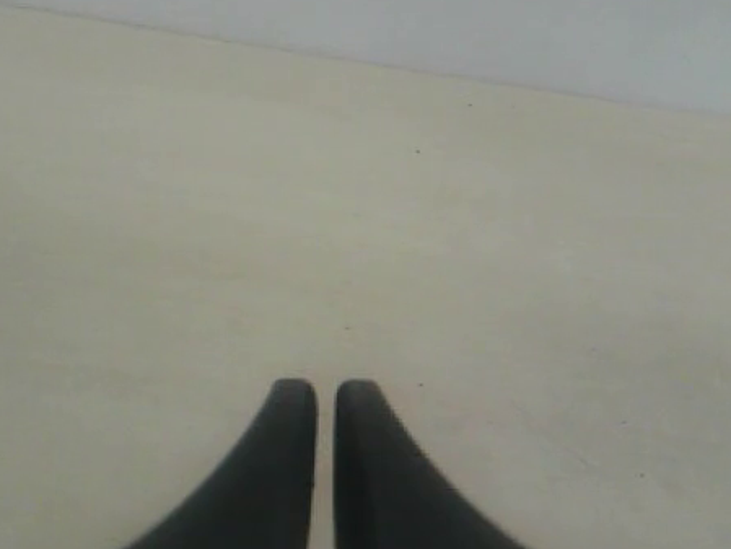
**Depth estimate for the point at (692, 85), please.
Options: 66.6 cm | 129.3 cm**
66.6 cm

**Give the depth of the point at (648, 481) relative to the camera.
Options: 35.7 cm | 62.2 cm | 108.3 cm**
35.7 cm

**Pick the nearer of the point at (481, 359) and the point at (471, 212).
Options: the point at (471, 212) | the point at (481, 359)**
the point at (481, 359)

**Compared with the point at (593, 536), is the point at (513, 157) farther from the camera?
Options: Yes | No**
Yes

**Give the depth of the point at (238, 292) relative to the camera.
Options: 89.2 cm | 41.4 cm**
41.4 cm

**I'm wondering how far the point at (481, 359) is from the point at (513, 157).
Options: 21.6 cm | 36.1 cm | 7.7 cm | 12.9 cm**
21.6 cm

